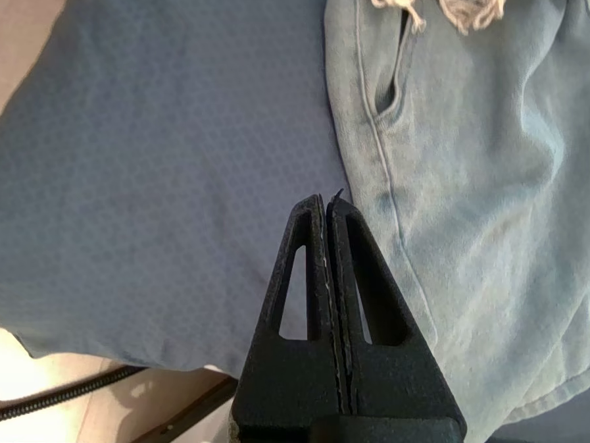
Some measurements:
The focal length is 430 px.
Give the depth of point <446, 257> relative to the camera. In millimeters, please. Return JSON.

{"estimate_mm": 322}

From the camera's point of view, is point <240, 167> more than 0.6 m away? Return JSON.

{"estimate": false}

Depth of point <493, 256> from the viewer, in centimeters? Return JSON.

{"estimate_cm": 33.9}

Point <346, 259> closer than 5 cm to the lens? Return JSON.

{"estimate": false}

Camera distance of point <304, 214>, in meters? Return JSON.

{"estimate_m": 0.117}

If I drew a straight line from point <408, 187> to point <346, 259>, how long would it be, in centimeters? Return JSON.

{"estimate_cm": 22.1}

